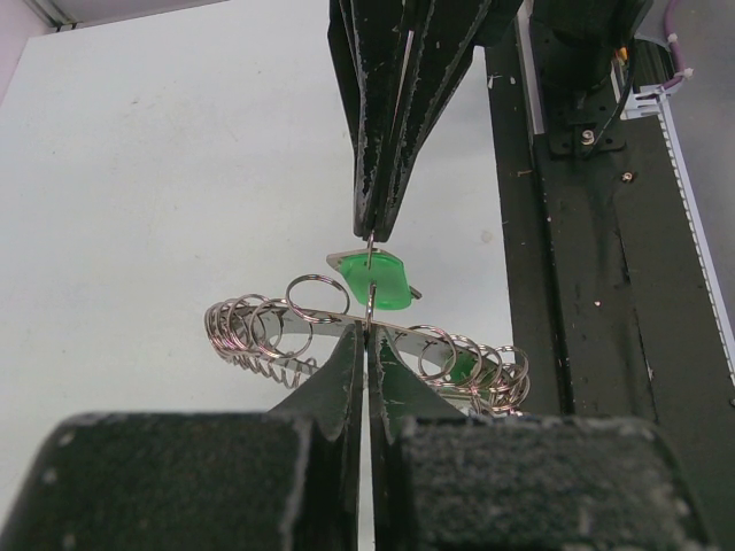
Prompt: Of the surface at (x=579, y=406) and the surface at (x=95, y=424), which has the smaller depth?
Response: The surface at (x=95, y=424).

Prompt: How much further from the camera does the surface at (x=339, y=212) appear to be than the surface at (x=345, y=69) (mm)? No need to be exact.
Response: 350 mm.

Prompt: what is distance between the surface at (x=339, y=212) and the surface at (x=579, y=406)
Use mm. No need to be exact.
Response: 290 mm.

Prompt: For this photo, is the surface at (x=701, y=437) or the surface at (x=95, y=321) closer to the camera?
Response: The surface at (x=701, y=437).

